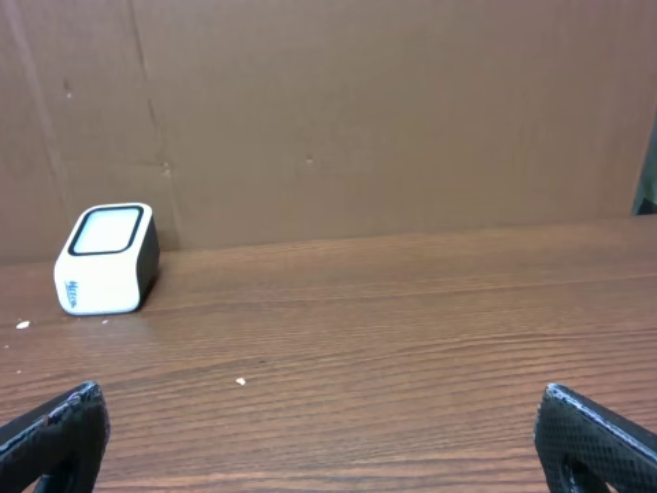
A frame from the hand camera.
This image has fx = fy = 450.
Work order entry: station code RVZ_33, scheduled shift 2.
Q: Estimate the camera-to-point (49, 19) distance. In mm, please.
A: approximately 513 millimetres
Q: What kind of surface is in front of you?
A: It is a brown surface with a wood-grain pattern.
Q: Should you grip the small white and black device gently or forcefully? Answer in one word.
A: Gently
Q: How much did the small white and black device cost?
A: Can't tell from the photo.
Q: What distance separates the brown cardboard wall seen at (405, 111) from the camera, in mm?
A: approximately 583 millimetres
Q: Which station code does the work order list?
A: The work order lists station code RVZ_33.
